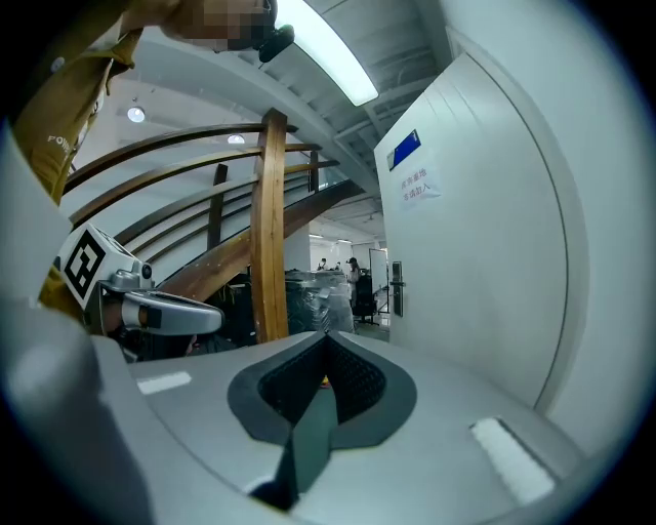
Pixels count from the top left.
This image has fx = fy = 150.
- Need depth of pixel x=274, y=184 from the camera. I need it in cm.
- Approximately 88.3 cm
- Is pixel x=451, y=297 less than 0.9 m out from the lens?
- Yes
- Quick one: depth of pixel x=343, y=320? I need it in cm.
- Approximately 158.1 cm
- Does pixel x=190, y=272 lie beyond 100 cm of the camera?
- No
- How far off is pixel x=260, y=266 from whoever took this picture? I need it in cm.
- Approximately 80.4 cm
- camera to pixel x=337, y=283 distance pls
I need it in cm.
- Approximately 154.3 cm
